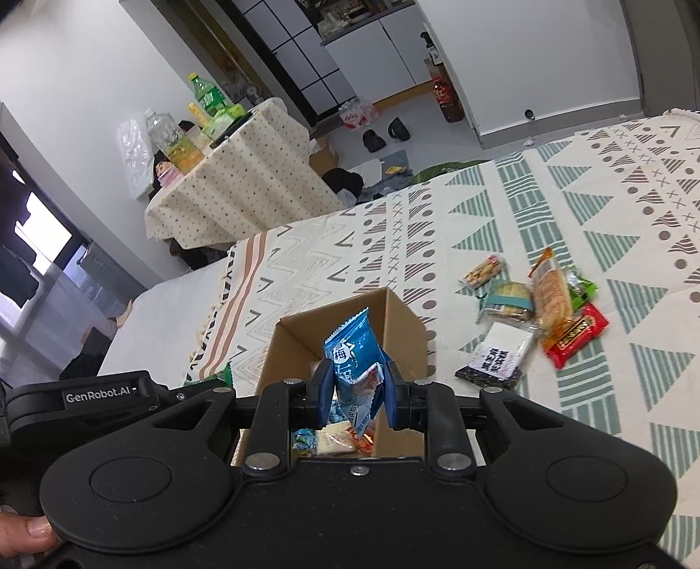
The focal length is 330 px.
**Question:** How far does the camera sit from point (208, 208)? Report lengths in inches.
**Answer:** 31.7

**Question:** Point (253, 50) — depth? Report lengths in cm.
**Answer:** 247.9

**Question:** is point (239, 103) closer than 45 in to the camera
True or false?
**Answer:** false

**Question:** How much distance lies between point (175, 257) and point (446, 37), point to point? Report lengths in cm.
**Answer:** 170.3

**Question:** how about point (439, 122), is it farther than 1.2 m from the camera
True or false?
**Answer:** true

